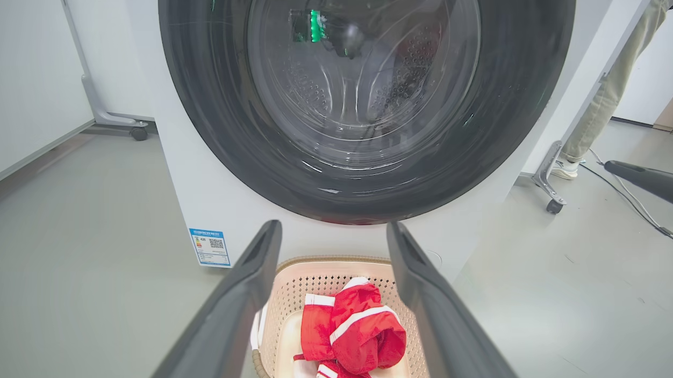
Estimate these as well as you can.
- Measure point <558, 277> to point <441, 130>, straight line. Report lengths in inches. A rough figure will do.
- They're about 25in apart.
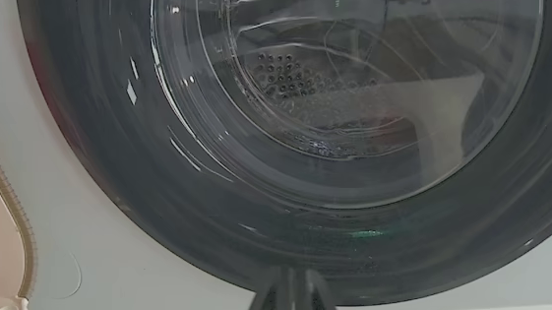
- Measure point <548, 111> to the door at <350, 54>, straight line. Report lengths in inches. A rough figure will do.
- They're about 6in apart.
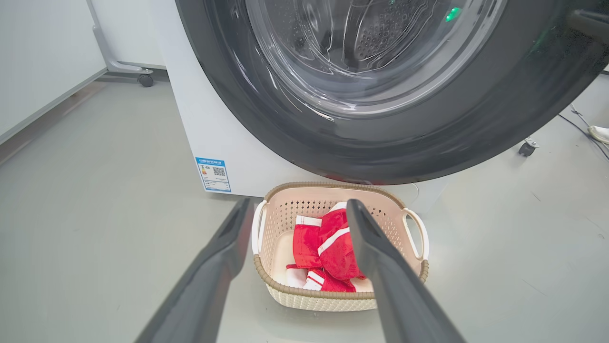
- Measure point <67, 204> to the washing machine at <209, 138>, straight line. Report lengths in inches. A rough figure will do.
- They're about 17in apart.
